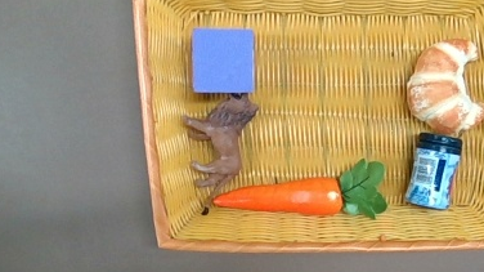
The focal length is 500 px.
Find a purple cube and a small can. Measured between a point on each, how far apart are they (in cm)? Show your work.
Purple cube: at (223, 49), depth ≈ 48.4 cm
Small can: at (438, 152), depth ≈ 52.3 cm
Gap across the image ≈ 24.1 cm
Depth gap = 52.3 - 48.4 = 3.9 cm
Total distance = √(gap across the image² + depth gap²) = √(24.1² + 3.9²) = 24.4 cm
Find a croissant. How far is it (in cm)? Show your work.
Position in the image: (440, 101)
Edge pixels: (435, 44), (455, 133)
Span in the image = √((455 - 435)² + (133 - 44)²) = 91 px
Physical span ≈ 9.5 cm
Distance = focal length · physical span / span in the image = 500 · 9.5 / 91 = 52.2 cm
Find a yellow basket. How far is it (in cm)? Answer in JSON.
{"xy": [343, 30], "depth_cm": 54.5}
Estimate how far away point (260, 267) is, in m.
0.581
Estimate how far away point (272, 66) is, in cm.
55.0
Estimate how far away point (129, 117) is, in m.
0.557
